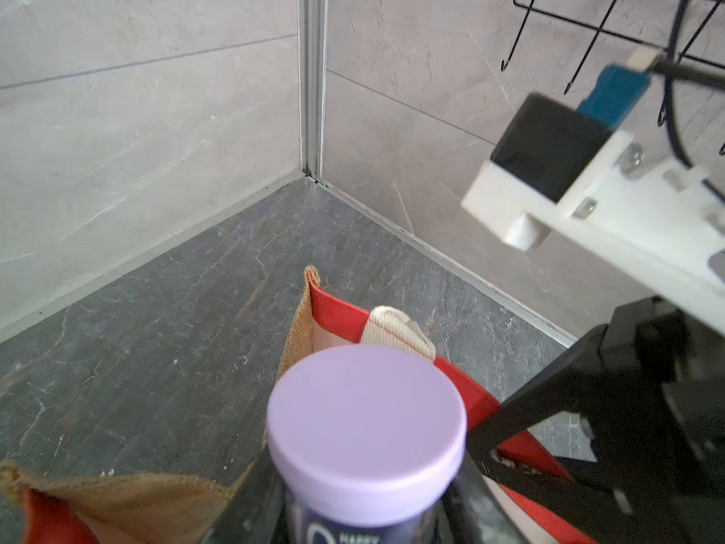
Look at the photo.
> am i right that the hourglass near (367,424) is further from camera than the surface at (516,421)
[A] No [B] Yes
A
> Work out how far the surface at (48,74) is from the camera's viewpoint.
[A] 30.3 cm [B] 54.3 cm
A
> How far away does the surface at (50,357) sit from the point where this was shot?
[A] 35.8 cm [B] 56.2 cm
A
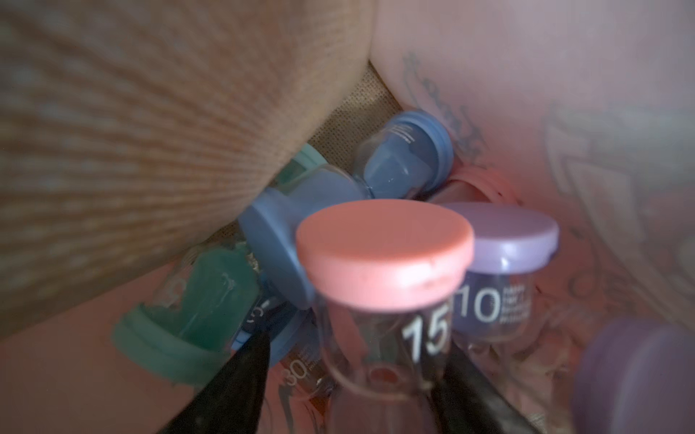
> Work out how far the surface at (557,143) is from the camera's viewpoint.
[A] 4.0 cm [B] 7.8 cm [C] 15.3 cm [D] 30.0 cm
B
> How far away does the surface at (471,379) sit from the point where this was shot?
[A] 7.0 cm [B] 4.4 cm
A
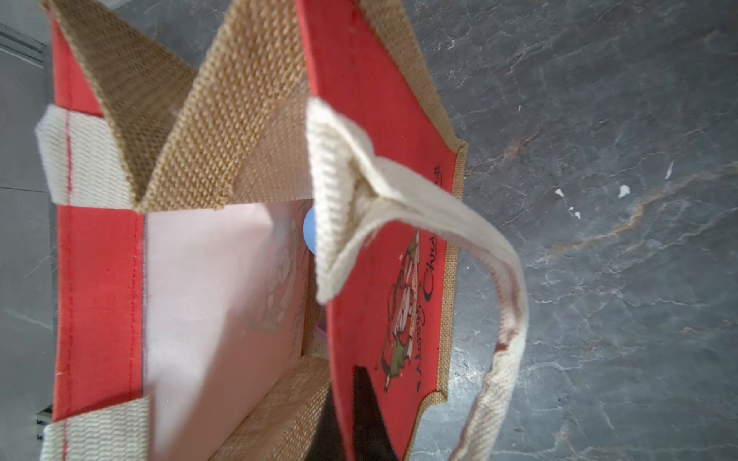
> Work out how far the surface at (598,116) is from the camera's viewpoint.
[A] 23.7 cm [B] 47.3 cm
A
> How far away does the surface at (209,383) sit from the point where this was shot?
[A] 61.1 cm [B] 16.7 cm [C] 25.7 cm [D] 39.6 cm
B
